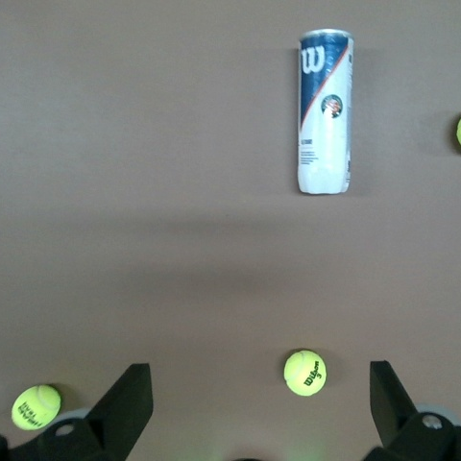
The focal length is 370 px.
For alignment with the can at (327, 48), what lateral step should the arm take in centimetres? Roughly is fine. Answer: 7 cm right, more or less.
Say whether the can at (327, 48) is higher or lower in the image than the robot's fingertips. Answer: In the image, the can at (327, 48) appears higher than the robot's fingertips.
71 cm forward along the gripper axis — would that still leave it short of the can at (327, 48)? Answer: no
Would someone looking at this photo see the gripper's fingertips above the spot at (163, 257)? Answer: No.
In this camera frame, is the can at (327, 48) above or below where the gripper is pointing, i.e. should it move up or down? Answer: Head up to aim at the can at (327, 48).
